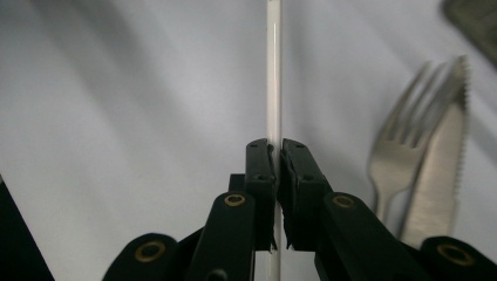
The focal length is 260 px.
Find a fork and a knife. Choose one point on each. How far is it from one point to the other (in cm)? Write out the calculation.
Fork: pixel (413, 120), depth ≈ 13.1 cm
Knife: pixel (428, 221), depth ≈ 12.4 cm
Difference across the image ≈ 5.1 cm
Depth difference = 13.1 - 12.4 = 0.7 cm
Distance = √(difference across the image² + depth difference²) = √(5.1² + 0.7²) = 5.1 cm
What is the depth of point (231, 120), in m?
0.14
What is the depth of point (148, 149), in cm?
15.0
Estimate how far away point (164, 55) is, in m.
0.15
